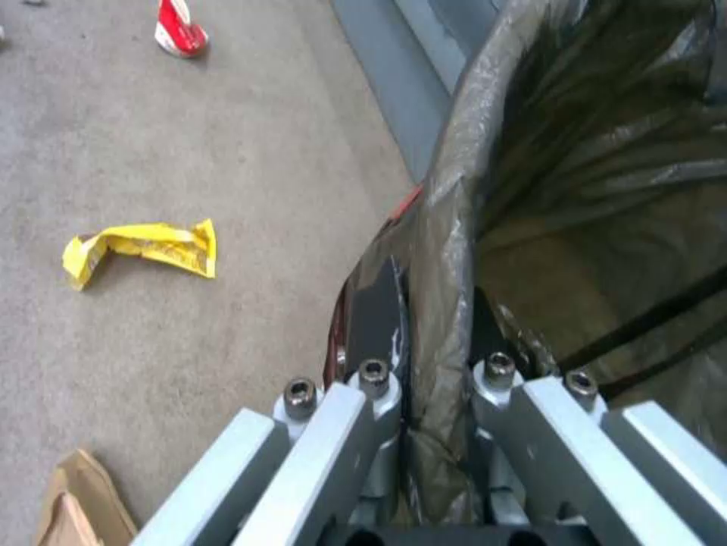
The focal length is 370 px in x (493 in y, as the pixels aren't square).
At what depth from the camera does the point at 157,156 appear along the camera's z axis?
1.905 feet

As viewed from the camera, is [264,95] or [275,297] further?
[264,95]

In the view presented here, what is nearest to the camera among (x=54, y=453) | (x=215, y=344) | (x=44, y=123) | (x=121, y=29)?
(x=54, y=453)

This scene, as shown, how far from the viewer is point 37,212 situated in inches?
18.67

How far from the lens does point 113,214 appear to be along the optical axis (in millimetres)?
510

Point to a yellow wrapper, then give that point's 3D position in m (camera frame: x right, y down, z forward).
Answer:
(144, 249), at (-0.274, -0.027, 0.462)

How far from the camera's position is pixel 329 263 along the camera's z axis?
59.4cm

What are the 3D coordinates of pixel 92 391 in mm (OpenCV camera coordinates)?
(-292, 92, 398)

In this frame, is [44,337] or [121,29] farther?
[121,29]

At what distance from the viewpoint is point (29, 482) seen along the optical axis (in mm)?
347

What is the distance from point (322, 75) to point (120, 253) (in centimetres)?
53.7

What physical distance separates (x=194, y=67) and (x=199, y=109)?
0.100 meters

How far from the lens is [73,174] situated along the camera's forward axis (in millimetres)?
518

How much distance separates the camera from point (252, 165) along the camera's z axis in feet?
2.095

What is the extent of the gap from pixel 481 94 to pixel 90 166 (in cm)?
60.6

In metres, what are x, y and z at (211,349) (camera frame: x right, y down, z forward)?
(-0.189, 0.067, 0.462)

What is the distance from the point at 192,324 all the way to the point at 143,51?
1.541 feet

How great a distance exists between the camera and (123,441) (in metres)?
0.384
